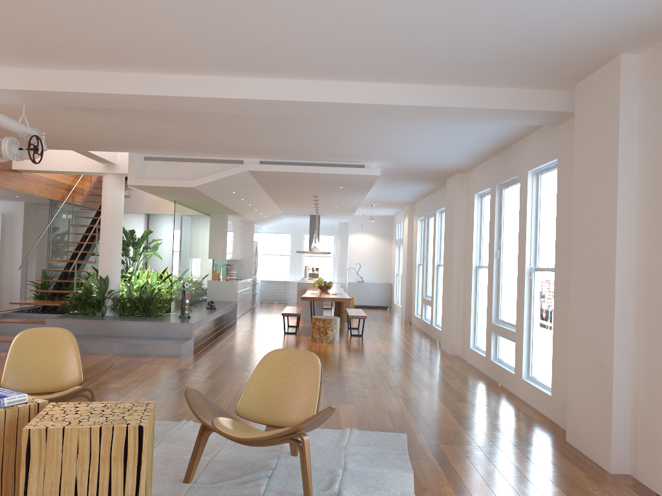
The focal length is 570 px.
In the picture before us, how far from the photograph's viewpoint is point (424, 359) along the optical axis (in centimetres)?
806

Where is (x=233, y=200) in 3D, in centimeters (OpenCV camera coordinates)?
(-171, -83, 1006)

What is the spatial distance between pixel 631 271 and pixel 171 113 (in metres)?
4.20

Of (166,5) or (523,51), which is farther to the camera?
(523,51)

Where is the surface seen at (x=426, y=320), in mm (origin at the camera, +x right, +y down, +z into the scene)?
(1917, 1449, 11525)

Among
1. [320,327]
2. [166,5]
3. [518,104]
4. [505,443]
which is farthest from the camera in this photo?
[320,327]

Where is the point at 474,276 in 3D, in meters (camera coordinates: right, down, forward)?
(1.99, 0.39, 7.92)

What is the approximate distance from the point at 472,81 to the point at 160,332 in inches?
225

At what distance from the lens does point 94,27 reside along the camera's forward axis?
12.2 ft

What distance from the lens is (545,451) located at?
419cm

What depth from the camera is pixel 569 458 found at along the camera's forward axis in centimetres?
407

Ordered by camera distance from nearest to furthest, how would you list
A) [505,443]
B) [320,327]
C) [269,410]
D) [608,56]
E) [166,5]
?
[166,5], [269,410], [608,56], [505,443], [320,327]

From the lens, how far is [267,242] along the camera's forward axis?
1781 cm

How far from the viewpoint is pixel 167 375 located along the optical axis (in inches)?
251

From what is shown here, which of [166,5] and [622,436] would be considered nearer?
[166,5]

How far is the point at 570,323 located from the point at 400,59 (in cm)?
241

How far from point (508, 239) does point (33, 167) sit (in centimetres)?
708

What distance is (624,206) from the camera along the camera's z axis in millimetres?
3821

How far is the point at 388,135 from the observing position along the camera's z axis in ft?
20.1

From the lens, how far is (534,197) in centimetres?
587

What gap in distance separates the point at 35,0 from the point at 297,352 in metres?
2.67

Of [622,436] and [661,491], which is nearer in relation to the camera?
[661,491]

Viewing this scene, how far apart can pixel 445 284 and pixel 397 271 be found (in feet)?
23.6
